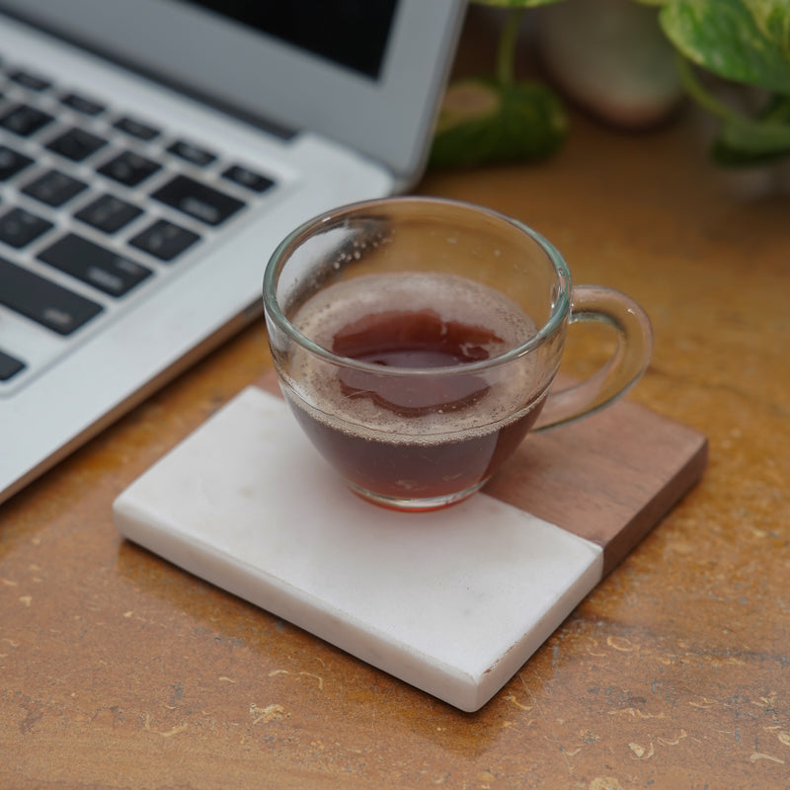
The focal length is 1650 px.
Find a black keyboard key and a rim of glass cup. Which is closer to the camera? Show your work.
Black keyboard key: at (95, 265), depth ≈ 49.1 cm
Rim of glass cup: at (412, 371), depth ≈ 38.1 cm
Depths: 38.1 < 49.1
Closer to the camera: rim of glass cup
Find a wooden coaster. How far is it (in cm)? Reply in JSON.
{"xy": [410, 562], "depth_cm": 41.3}
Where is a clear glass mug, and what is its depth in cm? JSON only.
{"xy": [433, 343], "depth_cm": 42.8}
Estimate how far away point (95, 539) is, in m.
0.44
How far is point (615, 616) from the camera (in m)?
0.42
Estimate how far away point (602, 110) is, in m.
0.63
